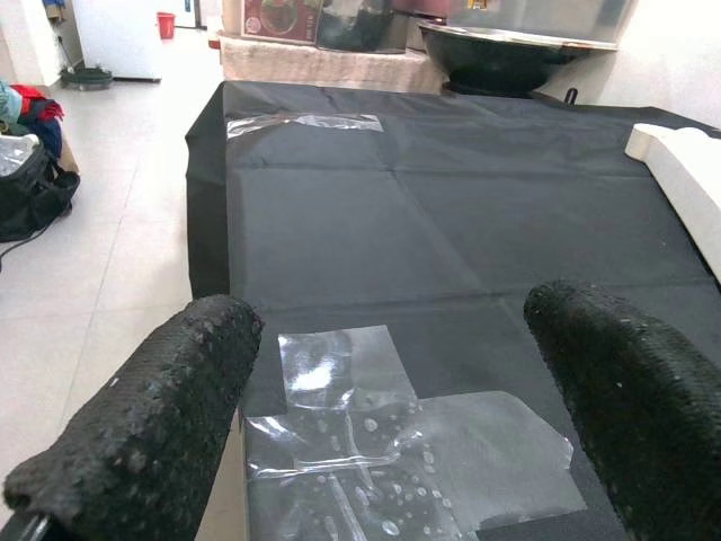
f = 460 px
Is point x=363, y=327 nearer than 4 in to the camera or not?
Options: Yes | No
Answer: No
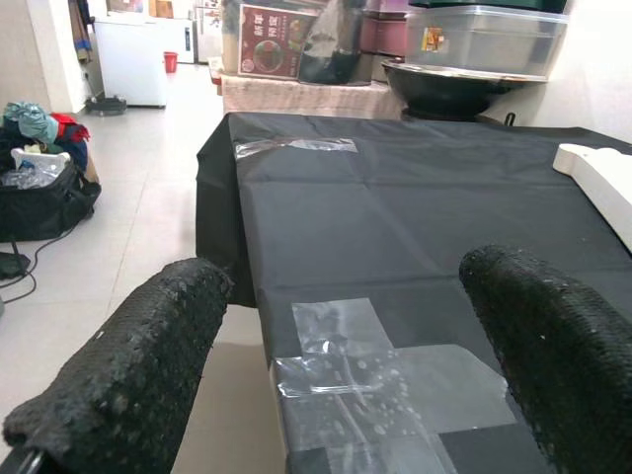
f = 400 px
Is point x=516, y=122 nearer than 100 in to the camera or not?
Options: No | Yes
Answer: Yes
